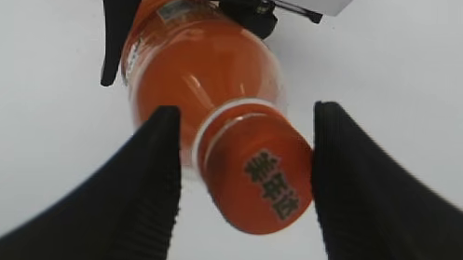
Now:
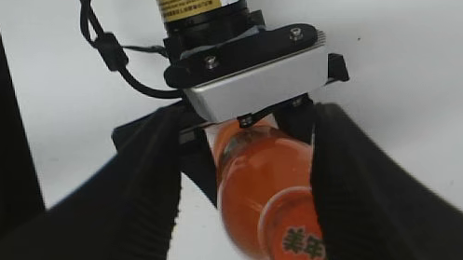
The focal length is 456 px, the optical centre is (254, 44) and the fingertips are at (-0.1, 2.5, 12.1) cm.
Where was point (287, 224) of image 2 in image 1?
[263, 144]
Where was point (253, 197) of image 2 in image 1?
[203, 82]
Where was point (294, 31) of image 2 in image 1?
out of view
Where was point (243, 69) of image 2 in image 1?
out of view
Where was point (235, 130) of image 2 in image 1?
out of view
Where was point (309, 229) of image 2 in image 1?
[282, 165]
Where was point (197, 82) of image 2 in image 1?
out of view
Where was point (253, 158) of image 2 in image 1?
[214, 39]
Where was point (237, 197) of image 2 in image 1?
[178, 70]
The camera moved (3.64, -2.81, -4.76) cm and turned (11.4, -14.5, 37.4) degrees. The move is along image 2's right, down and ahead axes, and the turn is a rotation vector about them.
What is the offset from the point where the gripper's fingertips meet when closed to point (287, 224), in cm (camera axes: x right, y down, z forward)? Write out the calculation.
In image 1: (263, 144)
Lens distortion: small
Corrected for the turn = (263, 144) rotated by (-11.4, 14.5, -37.4) degrees = (476, 178)
Disparity in x = 476 - 287 = 189 px
Pixels from centre = 476 - 254 = 222 px
Depth = (focal length * move right - pixels from centre * move ahead) / disparity = (456 * 3.64 - 222 * (-4.76)) / 189 = (1659.84 - (-1056.72)) / 189 = 2716.56 / 189 = 14.4 cm
Right of the camera = (x - centre x) * depth / focal length = (287 - 254) * 14.4 / 456 = 1.0 cm
Down from the camera = (y - centre y) * depth / focal length = (224 - 44) * 14.4 / 456 = 5.7 cm
Offset = (right, down, depth) - fingertips = (1.0, 5.7, 14.4) - (-0.1, 2.5, 12.1) = (1.1, 3.2, 2.3) cm
Between the fingers? no
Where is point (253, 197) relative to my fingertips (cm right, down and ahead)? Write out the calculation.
In image 1: (203, 82)
Lens distortion: small
Corrected for the turn = (203, 82) rotated by (-11.4, 14.5, -37.4) degrees = (377, 158)
Disparity in x = 377 - 253 = 124 px
Pixels from centre = 377 - 254 = 123 px
Depth = (focal length * move right - pixels from centre * move ahead) / disparity = (456 * 3.64 - 123 * (-4.76)) / 124 = (1659.84 - (-585.48)) / 124 = 2245.32 / 124 = 18.1 cm
Right of the camera = (x - centre x) * depth / focal length = (253 - 254) * 18.1 / 456 = 0.0 cm
Down from the camera = (y - centre y) * depth / focal length = (197 - 44) * 18.1 / 456 = 6.1 cm
Offset = (right, down, depth) - fingertips = (0.0, 6.1, 18.1) - (-0.1, 2.5, 12.1) = (0.1, 3.6, 6.0) cm
Between the fingers? no
